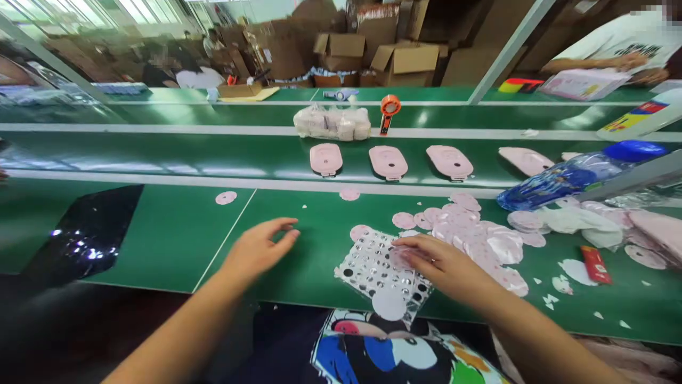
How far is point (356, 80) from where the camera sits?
72.36 inches

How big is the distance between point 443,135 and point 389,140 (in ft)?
0.69

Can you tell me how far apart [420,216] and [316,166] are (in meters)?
0.32

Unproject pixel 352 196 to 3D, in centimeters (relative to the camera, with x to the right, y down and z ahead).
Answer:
(2.9, 1.3, 42.1)

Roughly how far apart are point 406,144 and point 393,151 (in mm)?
119

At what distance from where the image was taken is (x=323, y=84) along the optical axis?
182.1 centimetres

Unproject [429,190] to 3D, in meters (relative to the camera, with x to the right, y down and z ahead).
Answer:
(0.229, -0.007, 0.435)

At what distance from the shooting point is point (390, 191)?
0.43 meters

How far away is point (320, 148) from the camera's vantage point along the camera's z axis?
1.766 ft

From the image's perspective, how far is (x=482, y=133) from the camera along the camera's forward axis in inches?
24.98

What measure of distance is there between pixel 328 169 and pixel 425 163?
29.9 cm

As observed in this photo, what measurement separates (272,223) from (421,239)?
0.22 meters

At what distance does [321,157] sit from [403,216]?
314mm

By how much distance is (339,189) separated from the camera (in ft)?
1.44

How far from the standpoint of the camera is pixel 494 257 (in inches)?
12.27

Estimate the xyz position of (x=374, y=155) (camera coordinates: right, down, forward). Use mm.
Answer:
(102, -150, 511)

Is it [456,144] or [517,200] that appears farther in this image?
[456,144]

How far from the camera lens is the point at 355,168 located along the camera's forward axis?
513 millimetres

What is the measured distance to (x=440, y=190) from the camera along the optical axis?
1.417 feet
